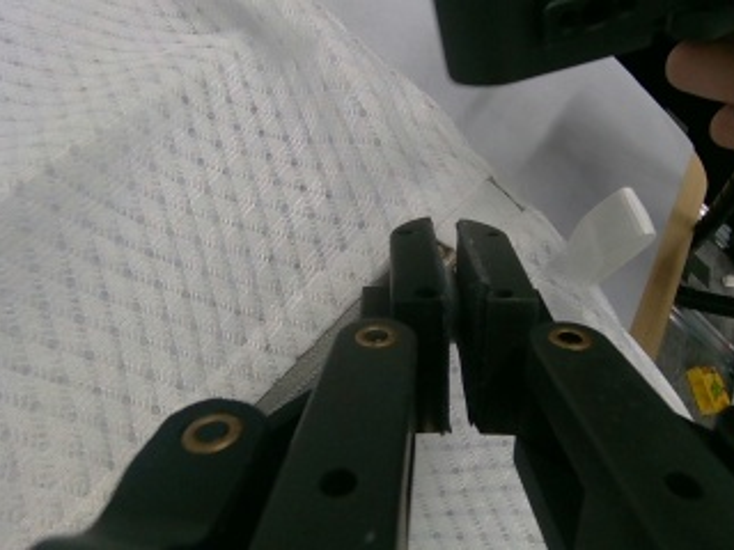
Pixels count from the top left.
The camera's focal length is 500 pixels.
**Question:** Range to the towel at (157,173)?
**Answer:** 13.3 cm

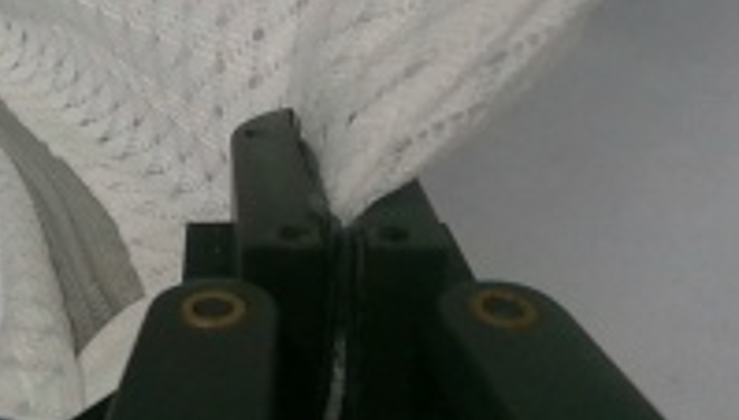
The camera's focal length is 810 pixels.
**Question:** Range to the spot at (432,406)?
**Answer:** 7.7 cm

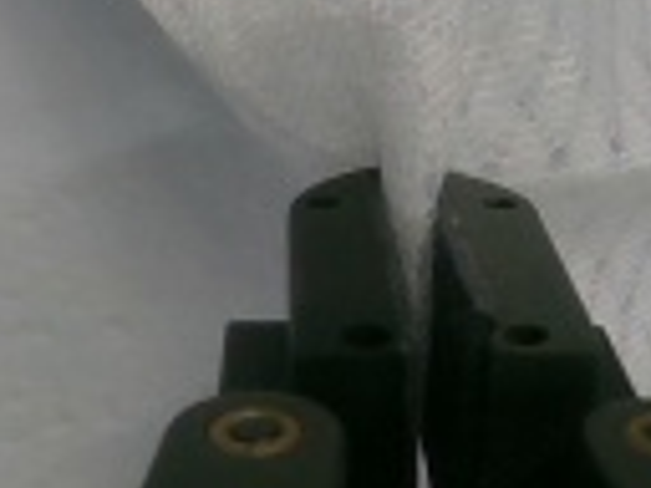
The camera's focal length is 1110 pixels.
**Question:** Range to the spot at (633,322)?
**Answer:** 14.2 cm

